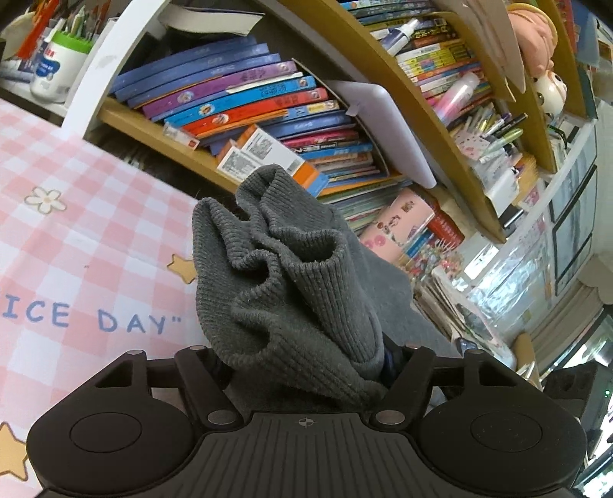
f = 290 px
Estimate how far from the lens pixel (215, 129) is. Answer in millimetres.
About 380 millimetres from the camera.
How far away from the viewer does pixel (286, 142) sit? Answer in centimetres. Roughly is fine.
44 centimetres, roughly.
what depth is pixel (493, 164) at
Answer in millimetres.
Looks like 485 millimetres.
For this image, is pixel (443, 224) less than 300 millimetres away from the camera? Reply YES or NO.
NO
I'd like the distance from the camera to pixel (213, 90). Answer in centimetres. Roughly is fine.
Looks like 35 centimetres.
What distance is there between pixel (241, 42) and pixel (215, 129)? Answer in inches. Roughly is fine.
I get 6 inches.
